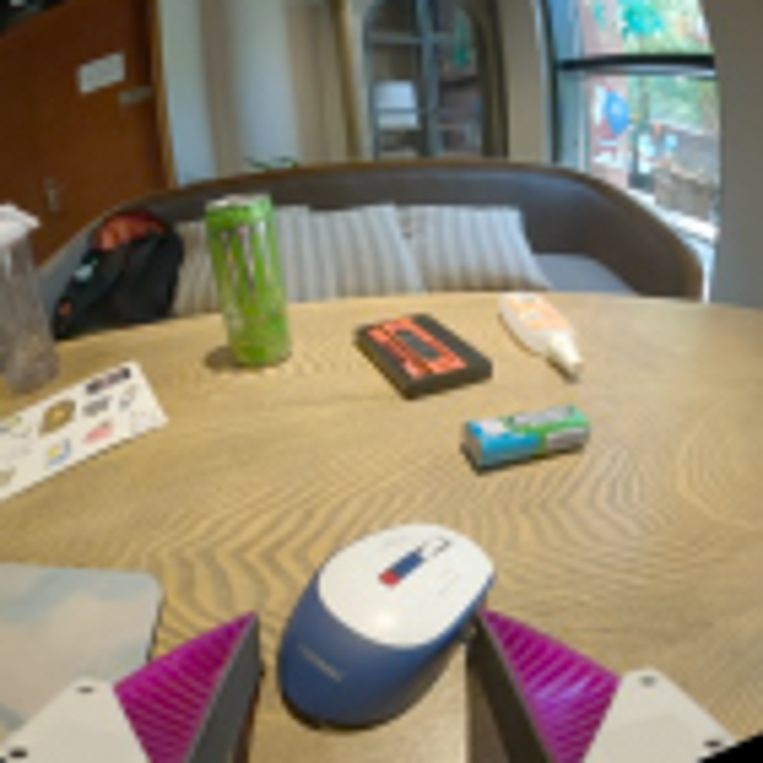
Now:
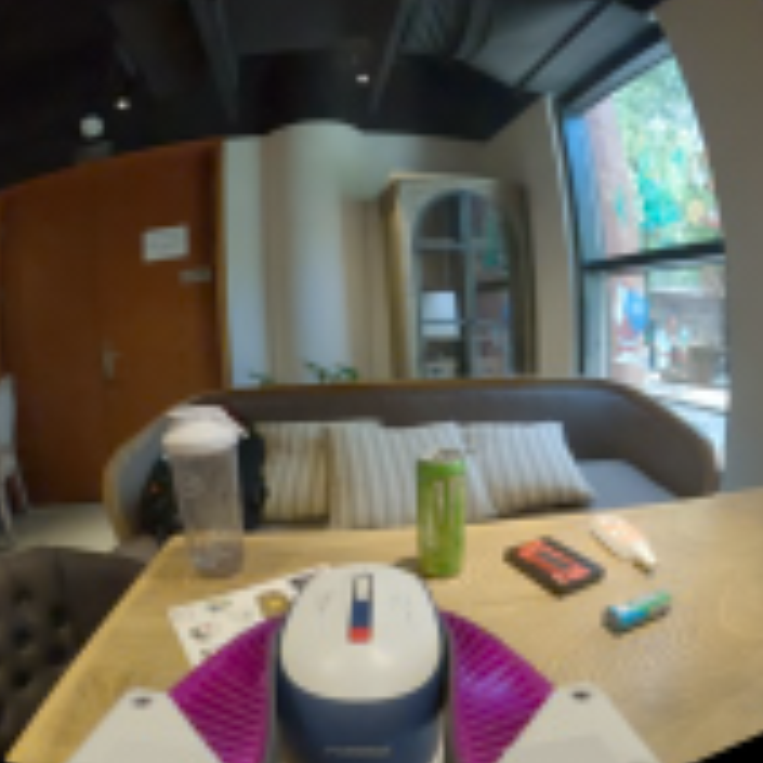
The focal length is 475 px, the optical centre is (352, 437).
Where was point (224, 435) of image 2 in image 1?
[4, 232]
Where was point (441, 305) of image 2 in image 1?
[396, 95]
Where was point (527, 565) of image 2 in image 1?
[376, 351]
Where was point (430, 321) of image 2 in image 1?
[385, 111]
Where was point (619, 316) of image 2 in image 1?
[598, 116]
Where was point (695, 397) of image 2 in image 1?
[681, 208]
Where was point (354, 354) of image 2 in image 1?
[305, 148]
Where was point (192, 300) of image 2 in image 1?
[131, 120]
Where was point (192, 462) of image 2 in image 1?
out of view
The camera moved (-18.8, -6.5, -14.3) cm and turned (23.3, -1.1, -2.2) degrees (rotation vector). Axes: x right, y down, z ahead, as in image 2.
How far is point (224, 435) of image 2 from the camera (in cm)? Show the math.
In image 1: (4, 232)
Lens distortion: too large to triangulate
Depth ≈ 55.0 cm
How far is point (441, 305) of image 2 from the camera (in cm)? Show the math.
In image 1: (396, 95)
Lens distortion: too large to triangulate
Depth ≈ 263.1 cm
